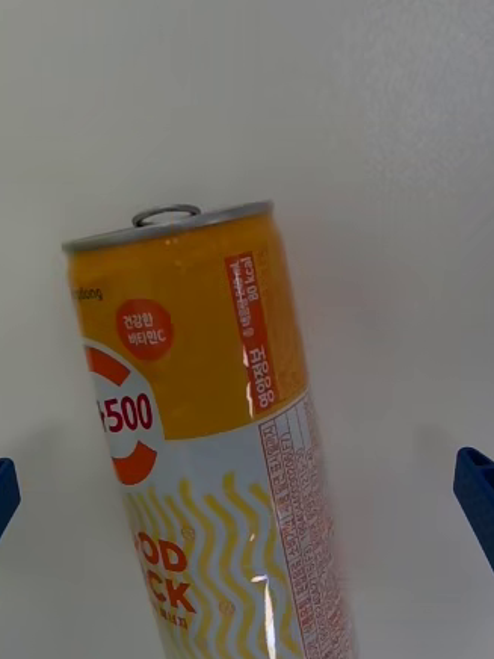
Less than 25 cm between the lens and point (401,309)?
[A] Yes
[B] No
[A] Yes
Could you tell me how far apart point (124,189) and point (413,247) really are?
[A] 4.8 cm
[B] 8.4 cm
[B] 8.4 cm
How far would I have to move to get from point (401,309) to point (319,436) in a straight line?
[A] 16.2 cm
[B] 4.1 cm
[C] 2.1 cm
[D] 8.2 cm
[B] 4.1 cm
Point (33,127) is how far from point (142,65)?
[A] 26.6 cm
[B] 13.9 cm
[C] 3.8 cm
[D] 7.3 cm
[C] 3.8 cm
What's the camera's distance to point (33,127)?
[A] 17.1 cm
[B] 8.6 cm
[A] 17.1 cm
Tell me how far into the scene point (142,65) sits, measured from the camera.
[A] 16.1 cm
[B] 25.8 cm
[A] 16.1 cm
